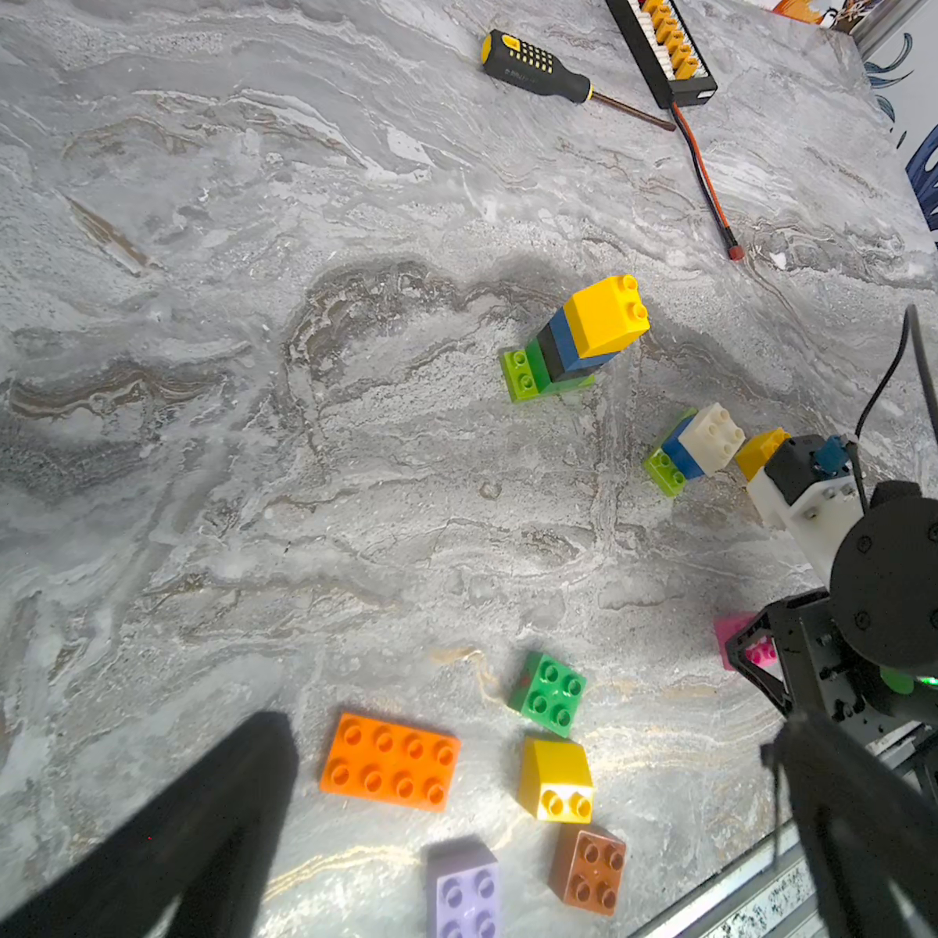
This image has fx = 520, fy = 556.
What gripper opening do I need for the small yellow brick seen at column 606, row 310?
It's about 42 millimetres across.
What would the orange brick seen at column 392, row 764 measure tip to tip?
Roughly 62 millimetres at its longest.
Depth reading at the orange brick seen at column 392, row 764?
Estimated at 260 millimetres.
